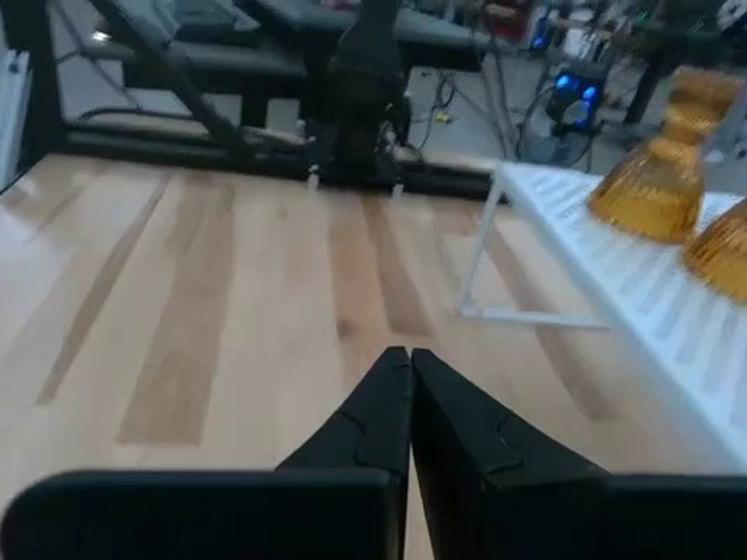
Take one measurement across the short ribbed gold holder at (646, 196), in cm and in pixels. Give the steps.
Physical size ~ 9.8 cm
Opposite edges: (634, 232), (692, 69)
Size in pixels = sqrt((692 - 634)**2 + (232 - 69)**2) = 173 px
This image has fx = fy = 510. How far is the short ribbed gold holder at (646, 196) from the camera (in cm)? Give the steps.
Distance from the camera = focal length * physical size / size in pixels = 510 * 9.8 / 173 = 28.9 cm
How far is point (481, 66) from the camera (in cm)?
103.5
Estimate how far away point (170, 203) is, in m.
0.525
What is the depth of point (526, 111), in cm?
379.5
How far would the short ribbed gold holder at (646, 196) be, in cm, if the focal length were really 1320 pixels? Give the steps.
Distance from the camera = focal length * physical size / size in pixels = 1320 * 9.8 / 173 = 74.8 cm
